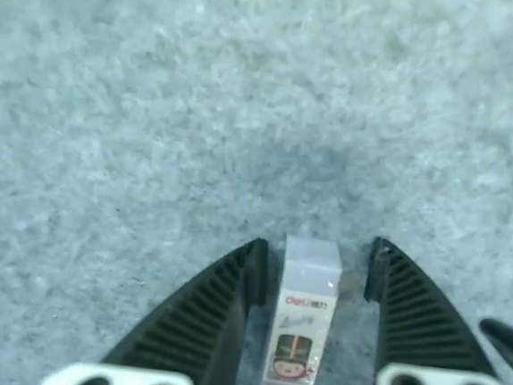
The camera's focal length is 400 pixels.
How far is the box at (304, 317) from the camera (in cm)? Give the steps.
Real size ~ 1.5 cm
Endpoints: (275, 312), (331, 322)
Apparent size = sqrt((331 - 275)**2 + (322 - 312)**2) = 57 px
Distance from the camera = focal length * real size / apparent size = 400 * 1.5 / 57 = 10.5 cm
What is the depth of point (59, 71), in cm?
10.6
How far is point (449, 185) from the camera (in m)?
0.113
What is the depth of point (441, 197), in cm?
11.5
